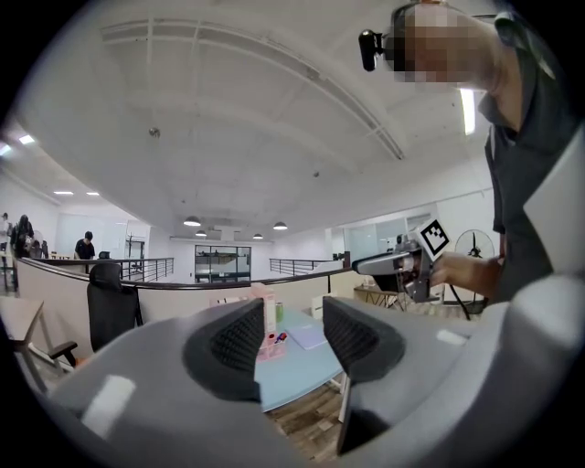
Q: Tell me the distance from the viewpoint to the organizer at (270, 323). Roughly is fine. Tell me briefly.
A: I'd estimate 59cm.
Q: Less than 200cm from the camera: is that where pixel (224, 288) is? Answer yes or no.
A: yes
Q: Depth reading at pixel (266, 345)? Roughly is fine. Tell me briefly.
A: Roughly 51cm.
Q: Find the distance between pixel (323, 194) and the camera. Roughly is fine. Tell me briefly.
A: 468cm.
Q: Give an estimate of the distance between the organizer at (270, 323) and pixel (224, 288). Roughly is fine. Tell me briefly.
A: About 56cm.
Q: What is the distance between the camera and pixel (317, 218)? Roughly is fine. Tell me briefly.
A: It's roughly 487cm from the lens.
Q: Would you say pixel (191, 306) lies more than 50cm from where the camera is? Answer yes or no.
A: yes
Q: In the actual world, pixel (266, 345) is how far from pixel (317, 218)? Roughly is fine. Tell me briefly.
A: 457cm
